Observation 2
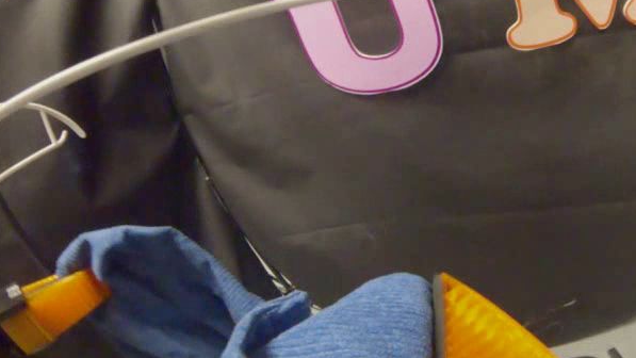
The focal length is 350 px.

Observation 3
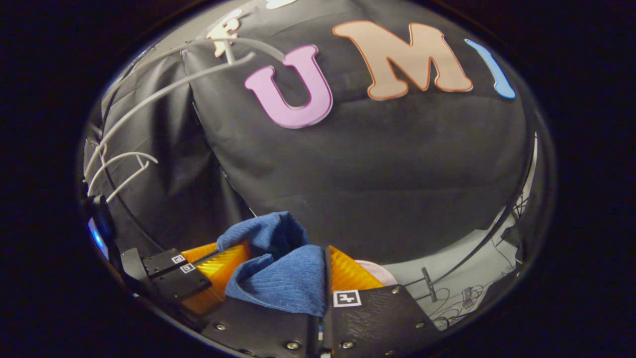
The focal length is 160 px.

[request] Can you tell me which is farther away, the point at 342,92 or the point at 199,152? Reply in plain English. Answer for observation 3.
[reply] The point at 199,152 is more distant.
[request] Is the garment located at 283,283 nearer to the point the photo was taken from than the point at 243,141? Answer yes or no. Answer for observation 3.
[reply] yes
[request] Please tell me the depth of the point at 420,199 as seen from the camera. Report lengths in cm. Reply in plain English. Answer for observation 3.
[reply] About 50.2 cm from the camera.
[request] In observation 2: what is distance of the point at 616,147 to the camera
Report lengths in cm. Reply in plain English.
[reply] 42.1 cm.
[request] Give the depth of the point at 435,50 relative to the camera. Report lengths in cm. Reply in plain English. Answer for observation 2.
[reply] Approximately 49.7 cm.
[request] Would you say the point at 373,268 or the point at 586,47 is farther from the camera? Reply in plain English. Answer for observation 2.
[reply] I think the point at 373,268.
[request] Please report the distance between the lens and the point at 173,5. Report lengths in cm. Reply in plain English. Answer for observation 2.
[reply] It's 66.8 cm away.
